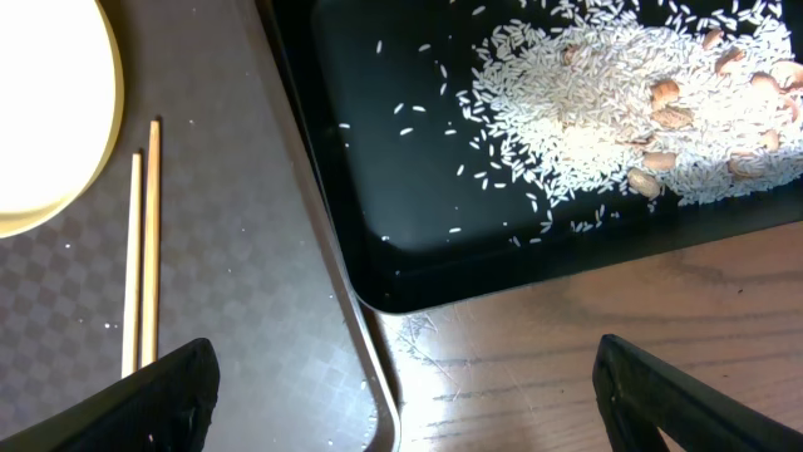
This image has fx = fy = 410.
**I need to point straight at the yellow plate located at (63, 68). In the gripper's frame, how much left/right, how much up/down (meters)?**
left by 0.194 m, up by 0.056 m

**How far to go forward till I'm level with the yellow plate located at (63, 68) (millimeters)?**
176 mm

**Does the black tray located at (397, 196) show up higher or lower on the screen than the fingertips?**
higher

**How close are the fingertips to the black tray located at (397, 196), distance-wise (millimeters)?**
153 mm

